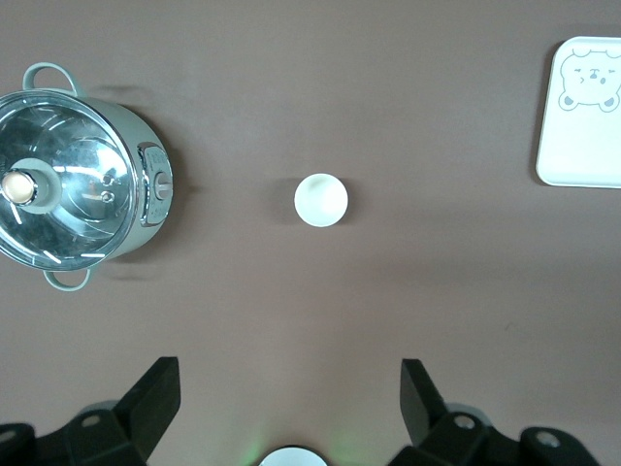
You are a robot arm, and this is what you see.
Find the difference in distance from the camera, the spot at 236,101 versus the spot at 405,449. Use cm. Number only. 51
Find the difference in distance from the camera, the spot at 31,253 versus the spot at 155,377. Use cm. Number only. 41
How far off is the spot at 236,101 from the spot at 155,377 in cm? Number only. 54
